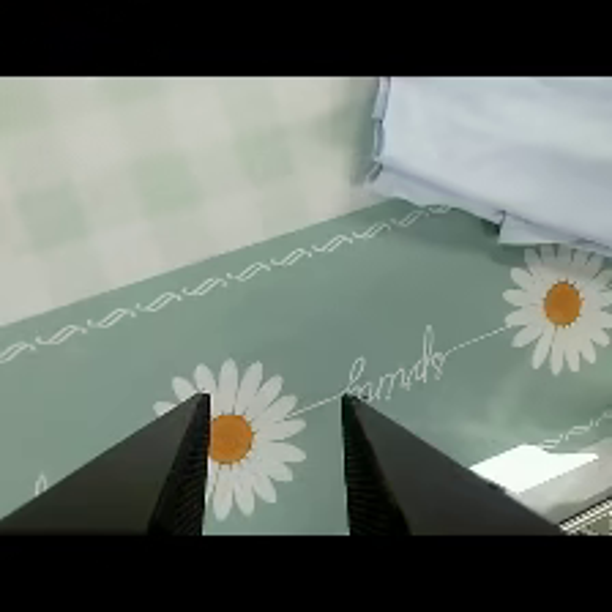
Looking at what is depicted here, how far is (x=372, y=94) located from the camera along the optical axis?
504 mm

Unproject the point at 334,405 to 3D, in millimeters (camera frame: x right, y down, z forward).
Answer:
(38, 69, 505)

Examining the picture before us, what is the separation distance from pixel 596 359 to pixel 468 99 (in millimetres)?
256

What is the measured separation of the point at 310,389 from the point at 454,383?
0.417 feet

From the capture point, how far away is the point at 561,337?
0.572 metres

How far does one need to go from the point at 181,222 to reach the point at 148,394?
0.404ft

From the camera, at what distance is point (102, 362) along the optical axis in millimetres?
449

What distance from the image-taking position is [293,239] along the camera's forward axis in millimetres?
488

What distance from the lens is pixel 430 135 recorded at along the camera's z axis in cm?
52.2

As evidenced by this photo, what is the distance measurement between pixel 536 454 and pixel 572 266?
0.550 ft

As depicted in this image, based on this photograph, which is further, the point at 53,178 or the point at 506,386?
the point at 506,386

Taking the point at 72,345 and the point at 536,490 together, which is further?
the point at 536,490

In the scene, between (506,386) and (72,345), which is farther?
(506,386)

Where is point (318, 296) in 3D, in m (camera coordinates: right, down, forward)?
(0.025, -0.015, 0.496)

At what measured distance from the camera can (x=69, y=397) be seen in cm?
44.3

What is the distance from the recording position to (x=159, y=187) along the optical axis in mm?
454

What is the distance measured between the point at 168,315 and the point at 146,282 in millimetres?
27

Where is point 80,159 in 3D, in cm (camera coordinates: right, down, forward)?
(-13.6, -10.4, 43.6)

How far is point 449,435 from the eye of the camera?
1.771 feet

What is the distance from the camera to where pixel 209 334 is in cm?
47.1

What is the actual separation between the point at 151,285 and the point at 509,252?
29.9 centimetres
